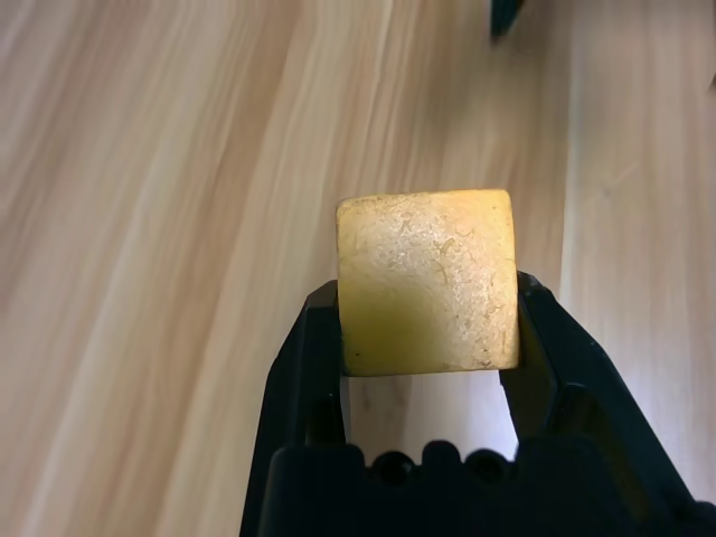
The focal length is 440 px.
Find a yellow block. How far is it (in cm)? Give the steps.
Pixel: (429, 273)
Opposite edges: (422, 193), (432, 371)
Apparent size = sqrt((432 - 422)**2 + (371 - 193)**2) = 178 px
True size ~ 4.1 cm
Distance = focal length * true size / apparent size = 440 * 4.1 / 178 = 10.1 cm
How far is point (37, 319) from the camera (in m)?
0.315
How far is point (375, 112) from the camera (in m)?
0.321
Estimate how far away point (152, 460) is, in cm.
27.3
